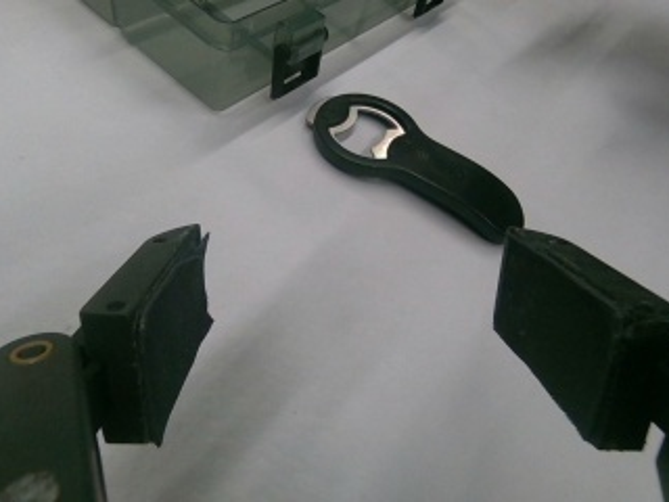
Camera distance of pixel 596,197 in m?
Roughly 0.23 meters.
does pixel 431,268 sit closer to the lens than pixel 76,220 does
No.
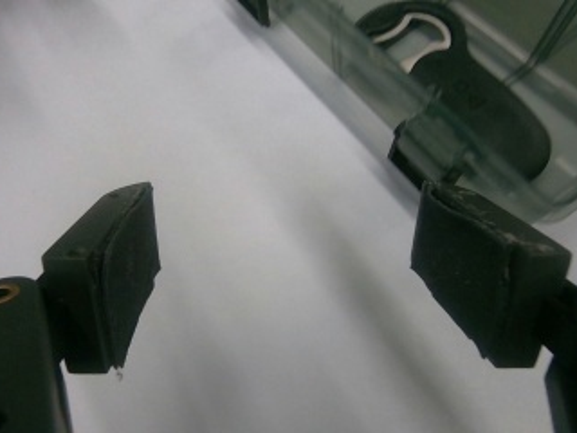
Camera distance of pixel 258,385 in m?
Roughly 0.15 meters.
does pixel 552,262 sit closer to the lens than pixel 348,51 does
Yes.
